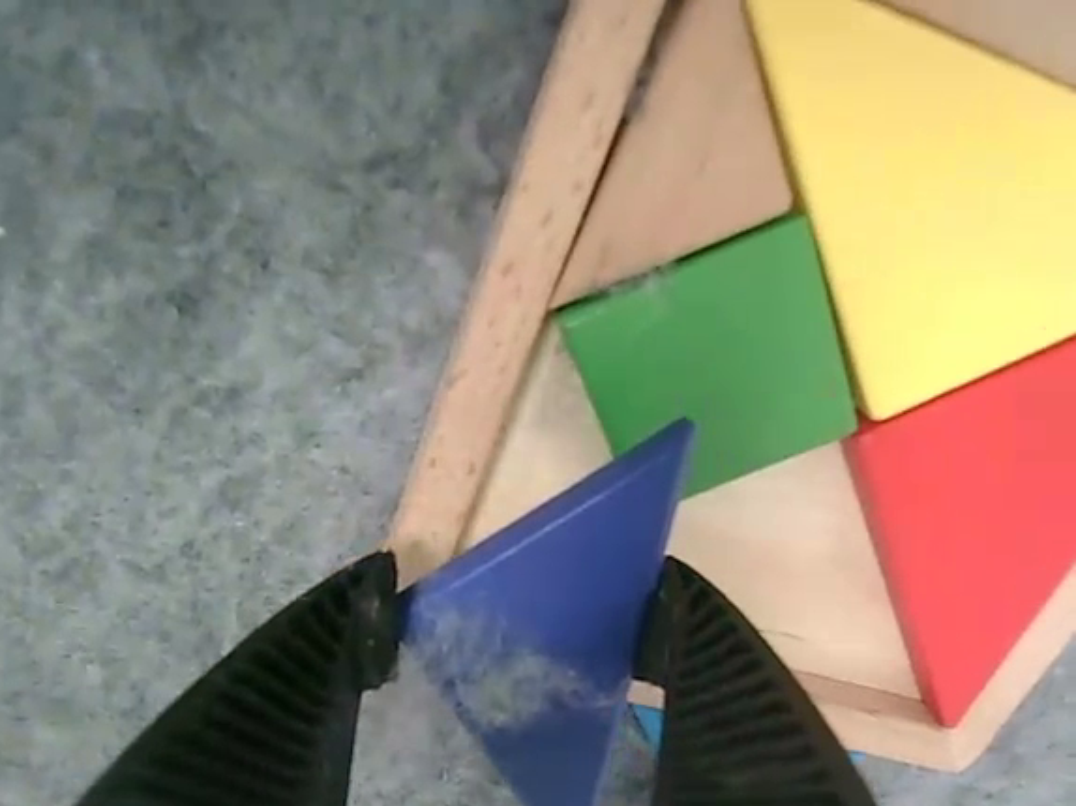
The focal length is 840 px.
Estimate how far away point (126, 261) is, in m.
0.12
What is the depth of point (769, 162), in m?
0.11
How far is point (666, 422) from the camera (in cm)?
12.7
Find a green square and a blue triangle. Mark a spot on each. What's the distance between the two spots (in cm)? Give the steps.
Green square: pixel (720, 358), depth ~ 12.3 cm
Blue triangle: pixel (561, 608), depth ~ 12.4 cm
Gap across the image ~ 4.3 cm
Depth gap = 12.4 - 12.3 = 0.1 cm
Distance = sqrt(gap across the image**2 + depth gap**2) = sqrt(4.3**2 + 0.1**2) = 4.3 cm
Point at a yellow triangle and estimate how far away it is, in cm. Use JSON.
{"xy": [917, 169], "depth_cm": 11.3}
